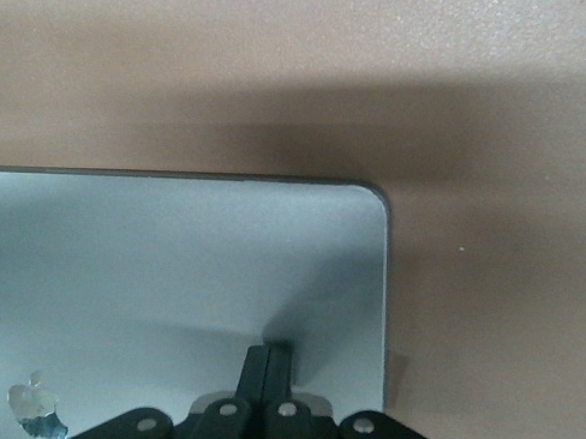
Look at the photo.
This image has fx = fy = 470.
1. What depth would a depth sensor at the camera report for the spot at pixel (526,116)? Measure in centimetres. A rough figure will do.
In this image, the depth of the spot at pixel (526,116) is roughly 12 centimetres.
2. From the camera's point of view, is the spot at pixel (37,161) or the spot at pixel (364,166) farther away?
Ranking the spot at pixel (364,166) and the spot at pixel (37,161) by depth, the farther comes out as the spot at pixel (37,161).
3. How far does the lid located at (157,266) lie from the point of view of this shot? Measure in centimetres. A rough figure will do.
The estimated depth of the lid located at (157,266) from the camera is 17 centimetres.
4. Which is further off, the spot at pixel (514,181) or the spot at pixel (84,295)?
From the camera's viewpoint, the farther of the spot at pixel (514,181) and the spot at pixel (84,295) is the spot at pixel (84,295).
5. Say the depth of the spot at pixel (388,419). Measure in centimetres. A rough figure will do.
The camera is separated from the spot at pixel (388,419) by 11 centimetres.
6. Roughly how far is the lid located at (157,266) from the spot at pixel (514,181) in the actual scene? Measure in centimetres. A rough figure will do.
The distance separating the lid located at (157,266) and the spot at pixel (514,181) is roughly 12 centimetres.
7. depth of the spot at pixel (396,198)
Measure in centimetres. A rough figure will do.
The spot at pixel (396,198) appears at a camera distance of 14 centimetres.
